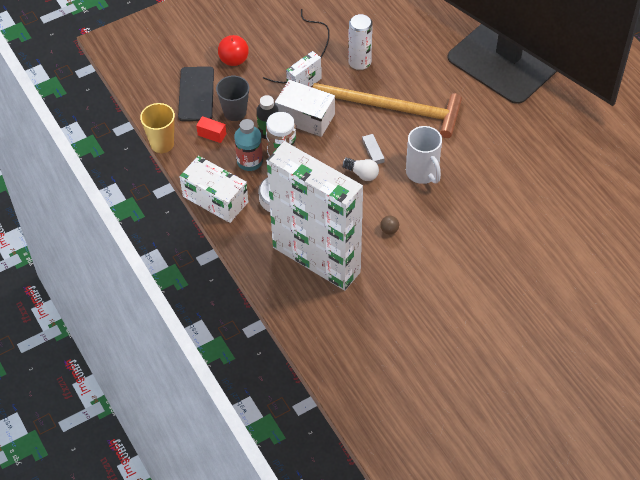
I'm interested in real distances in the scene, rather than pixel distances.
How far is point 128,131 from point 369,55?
1.237 metres

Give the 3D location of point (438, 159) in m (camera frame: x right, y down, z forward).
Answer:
(0.252, -0.171, 2.741)

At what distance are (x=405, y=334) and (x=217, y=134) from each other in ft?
2.076

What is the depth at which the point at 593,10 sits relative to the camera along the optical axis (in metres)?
2.647

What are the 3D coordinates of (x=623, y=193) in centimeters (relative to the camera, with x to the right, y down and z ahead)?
(65.1, -10.0, 276.3)

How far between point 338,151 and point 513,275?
484mm

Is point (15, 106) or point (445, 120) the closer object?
point (15, 106)

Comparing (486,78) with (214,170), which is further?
(486,78)

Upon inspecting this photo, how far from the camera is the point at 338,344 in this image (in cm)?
256.0

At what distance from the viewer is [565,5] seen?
2697 mm

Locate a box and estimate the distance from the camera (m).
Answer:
(305,70), 2.882 m

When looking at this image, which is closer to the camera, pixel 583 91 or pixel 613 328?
pixel 613 328

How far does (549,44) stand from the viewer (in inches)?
110.78

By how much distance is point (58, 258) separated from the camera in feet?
9.669

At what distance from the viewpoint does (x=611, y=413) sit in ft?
8.099

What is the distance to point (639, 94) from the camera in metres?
2.920

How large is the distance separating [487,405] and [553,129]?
2.331ft

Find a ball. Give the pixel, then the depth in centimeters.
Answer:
(389,225), 267.9 centimeters

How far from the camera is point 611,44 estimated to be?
267.3 centimetres
